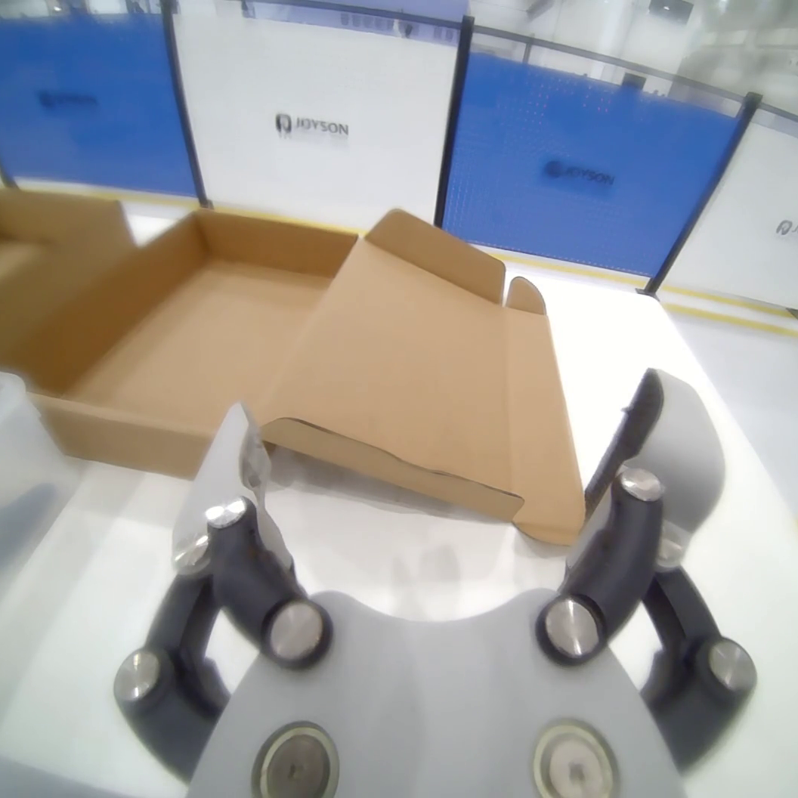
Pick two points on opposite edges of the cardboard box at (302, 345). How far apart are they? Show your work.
Real size ≈ 48.5 cm
Edges: (66, 304), (561, 391)
Size in pixels = √((561 - 66)² + (391 - 304)²) = 503 px
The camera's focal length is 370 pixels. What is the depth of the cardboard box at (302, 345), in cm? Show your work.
Distance from the camera = focal length · real size / size in pixels = 370 · 48.5 / 503 = 35.7 cm
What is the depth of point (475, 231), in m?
2.274
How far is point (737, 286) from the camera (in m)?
2.468
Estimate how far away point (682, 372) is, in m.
0.469
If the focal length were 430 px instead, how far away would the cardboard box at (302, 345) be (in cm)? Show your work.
Distance from the camera = focal length · real size / size in pixels = 430 · 48.5 / 503 = 41.5 cm
